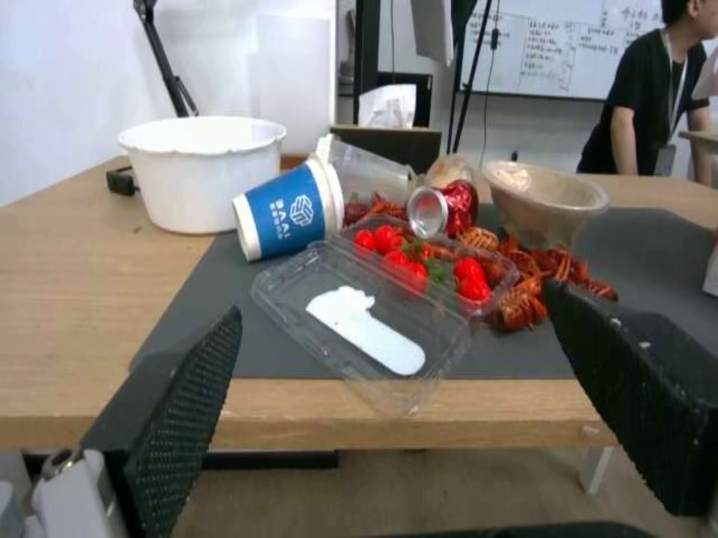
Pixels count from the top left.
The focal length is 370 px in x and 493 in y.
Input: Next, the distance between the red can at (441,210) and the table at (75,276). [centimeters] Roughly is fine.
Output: 40 centimeters
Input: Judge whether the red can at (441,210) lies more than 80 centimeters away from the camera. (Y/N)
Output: N
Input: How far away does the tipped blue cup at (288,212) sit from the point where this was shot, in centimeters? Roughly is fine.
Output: 41 centimeters
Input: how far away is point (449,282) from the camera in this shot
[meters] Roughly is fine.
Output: 0.37 meters
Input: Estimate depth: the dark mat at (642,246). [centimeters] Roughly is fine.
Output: 50 centimeters
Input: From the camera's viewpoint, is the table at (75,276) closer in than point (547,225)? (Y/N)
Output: Y
